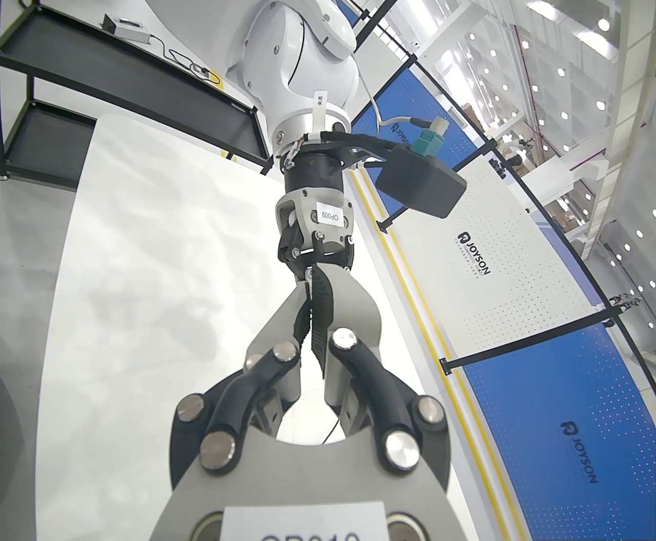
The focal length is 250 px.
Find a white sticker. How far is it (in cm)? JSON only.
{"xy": [340, 521], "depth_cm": 4.7}
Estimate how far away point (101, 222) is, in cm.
27.6
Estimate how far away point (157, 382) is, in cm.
23.6
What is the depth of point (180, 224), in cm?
33.9
